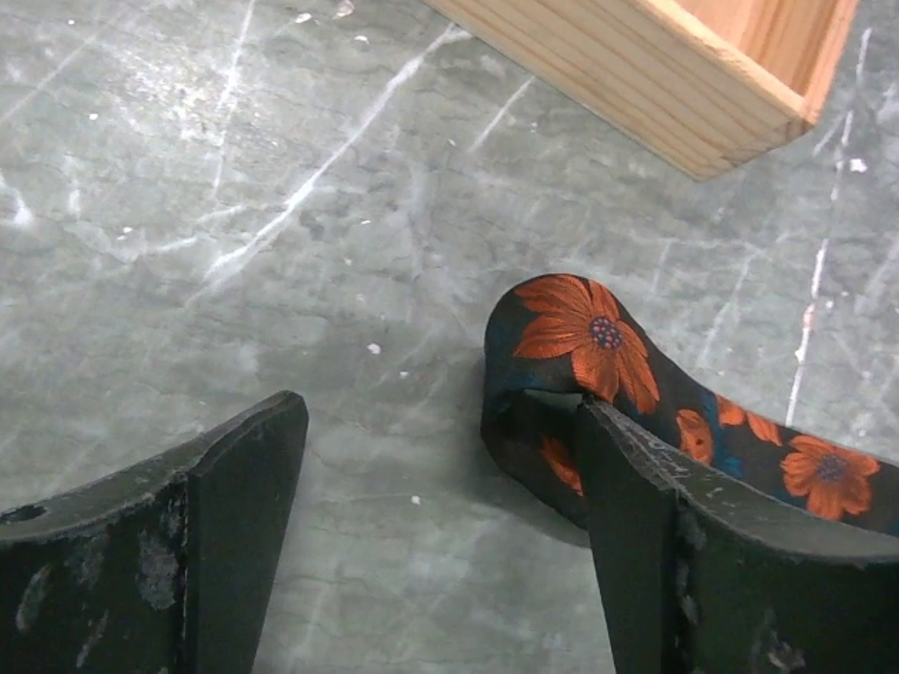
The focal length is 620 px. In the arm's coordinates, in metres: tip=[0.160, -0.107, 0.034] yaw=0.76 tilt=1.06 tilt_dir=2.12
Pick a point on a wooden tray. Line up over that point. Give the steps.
Wooden tray: at (700, 67)
Where the gripper would land: (403, 408)
Error right in the image ≈ 0.069 m
Error up in the image ≈ 0.094 m
Image right, in the arm's axes = (cos(yaw), sin(yaw)) = (cos(0.76), sin(0.76)) = (0.725, 0.689)
Image up, in the arm's axes = (-sin(yaw), cos(yaw)) = (-0.689, 0.725)
Move = error right × image right + error up × image up = 0.069 × (0.725, 0.689) + 0.094 × (-0.689, 0.725) = (-0.015, 0.116) m
New position = tip + move = (0.160, -0.107) + (-0.015, 0.116) = (0.145, 0.009) m
Length of the move = √((-0.015)² + 0.116²) = 0.117 m
Already lined up (within 0.02 m)? 0.117 ≥ 0.02, so no
